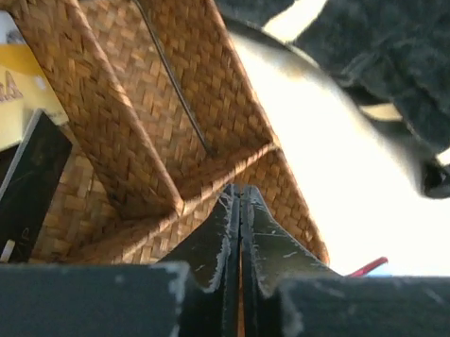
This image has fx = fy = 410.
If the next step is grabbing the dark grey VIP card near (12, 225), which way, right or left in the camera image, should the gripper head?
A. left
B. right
A. left
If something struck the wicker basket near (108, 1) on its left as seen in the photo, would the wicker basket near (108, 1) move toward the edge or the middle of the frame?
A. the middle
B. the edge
A. the middle
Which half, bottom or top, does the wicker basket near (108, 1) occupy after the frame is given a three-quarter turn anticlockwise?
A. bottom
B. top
B. top
